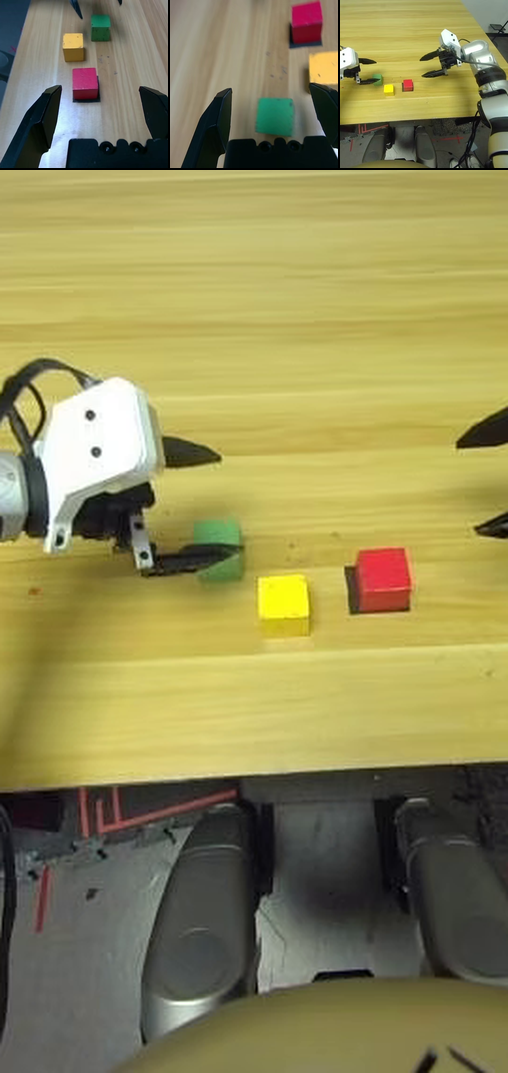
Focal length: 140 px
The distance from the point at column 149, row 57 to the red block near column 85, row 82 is 6.5 inches.
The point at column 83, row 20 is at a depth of 13.9 inches.
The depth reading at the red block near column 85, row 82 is 8.6 inches.
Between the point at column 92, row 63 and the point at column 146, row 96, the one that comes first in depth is the point at column 146, row 96.
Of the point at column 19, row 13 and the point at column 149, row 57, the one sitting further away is the point at column 19, row 13.
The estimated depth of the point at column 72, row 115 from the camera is 9.1 inches.
